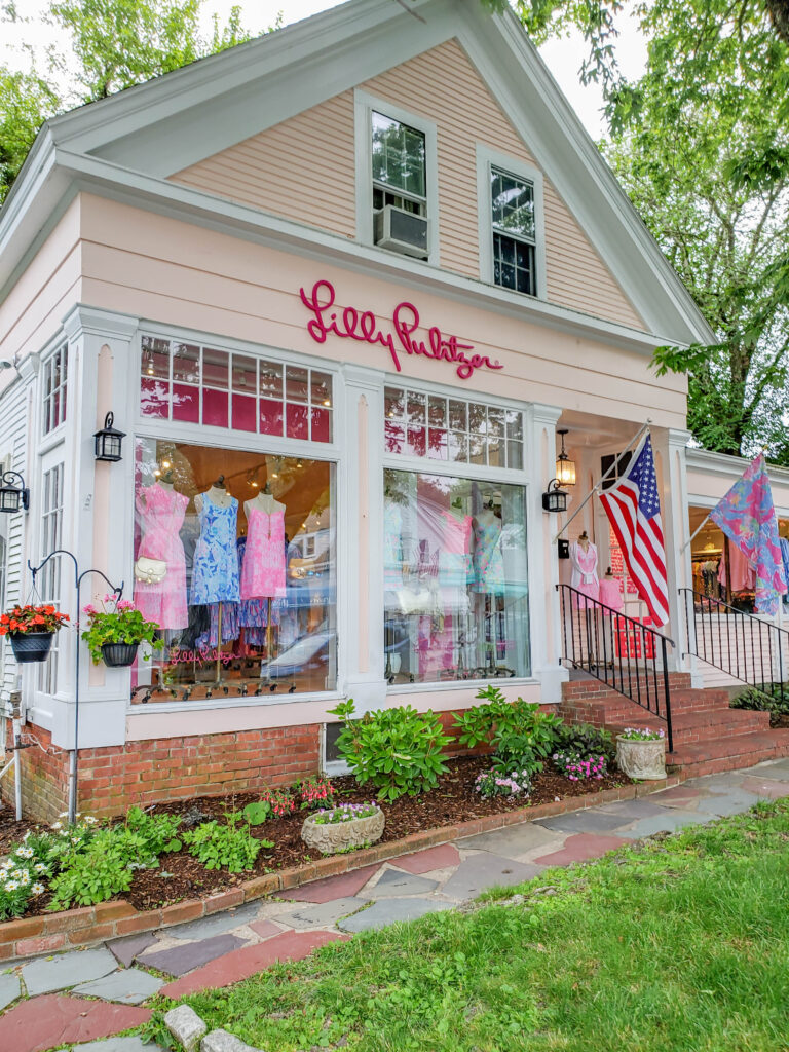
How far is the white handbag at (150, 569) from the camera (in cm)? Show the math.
Endpoints: (134, 570), (167, 570)
Actual span ≈ 25.9 cm
Span in pixels = 167 − 134 = 33 px
Focal length ≈ 770 px
Distance from the camera = focal length × actual span ÷ span in pixels = 770 × 25.9 ÷ 33 = 604.3 cm
